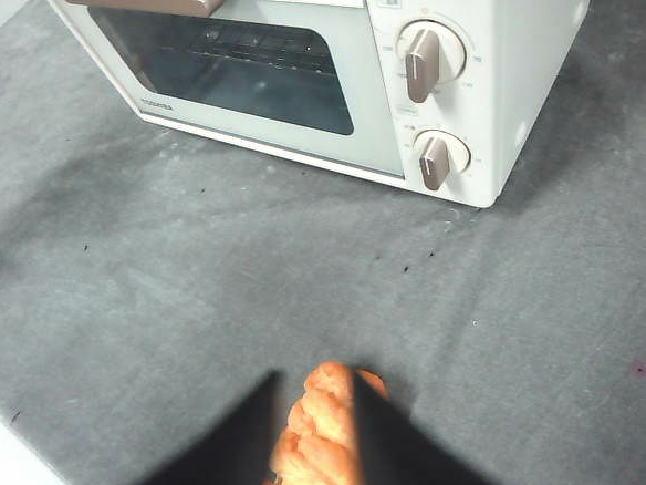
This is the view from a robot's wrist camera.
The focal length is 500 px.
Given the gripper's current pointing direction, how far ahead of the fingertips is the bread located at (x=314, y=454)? 123 millimeters
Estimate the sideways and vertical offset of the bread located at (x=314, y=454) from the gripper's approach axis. right: 1 millimeter, down: 133 millimeters
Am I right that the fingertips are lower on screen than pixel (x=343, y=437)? no
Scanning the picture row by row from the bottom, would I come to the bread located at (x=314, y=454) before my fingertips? yes
